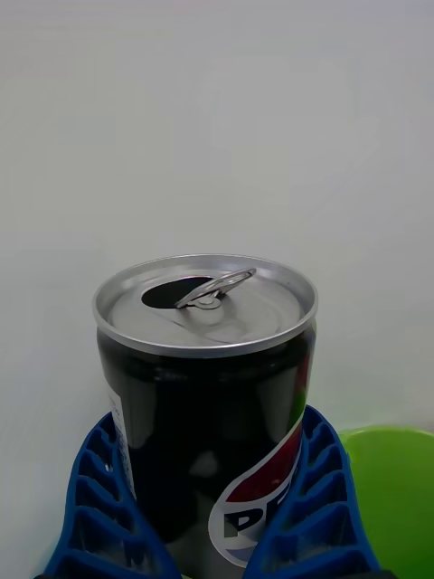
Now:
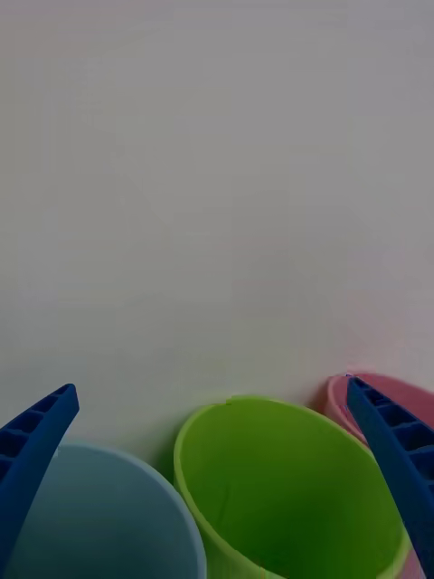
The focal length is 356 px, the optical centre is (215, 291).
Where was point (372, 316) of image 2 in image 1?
out of view
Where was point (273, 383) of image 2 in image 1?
[418, 411]
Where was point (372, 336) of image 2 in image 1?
out of view
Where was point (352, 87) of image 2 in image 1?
out of view
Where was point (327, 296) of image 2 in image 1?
out of view
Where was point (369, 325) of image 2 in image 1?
out of view
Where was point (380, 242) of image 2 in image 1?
out of view
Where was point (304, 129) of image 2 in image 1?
out of view
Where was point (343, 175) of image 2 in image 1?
out of view
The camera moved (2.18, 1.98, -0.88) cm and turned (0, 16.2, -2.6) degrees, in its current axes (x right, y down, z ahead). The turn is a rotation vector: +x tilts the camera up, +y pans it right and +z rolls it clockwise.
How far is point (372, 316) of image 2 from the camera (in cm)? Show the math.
In image 1: out of view, so can't triangulate
Depth by eye ~ 39.9 cm
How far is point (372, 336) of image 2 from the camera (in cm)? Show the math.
In image 1: out of view, so can't triangulate
Depth by eye ~ 41.6 cm
